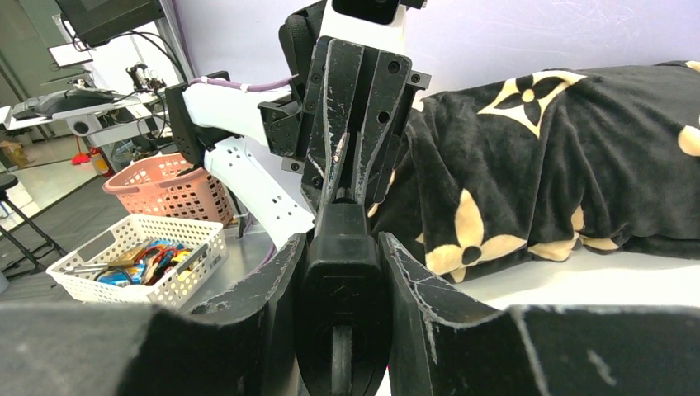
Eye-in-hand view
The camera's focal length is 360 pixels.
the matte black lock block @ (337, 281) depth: 97 millimetres
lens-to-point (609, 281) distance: 515 millimetres
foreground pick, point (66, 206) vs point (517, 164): Point (517, 164)
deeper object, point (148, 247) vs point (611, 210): Point (148, 247)
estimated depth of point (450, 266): 518 millimetres
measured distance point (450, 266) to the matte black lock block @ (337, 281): 454 millimetres
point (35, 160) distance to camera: 4926 millimetres
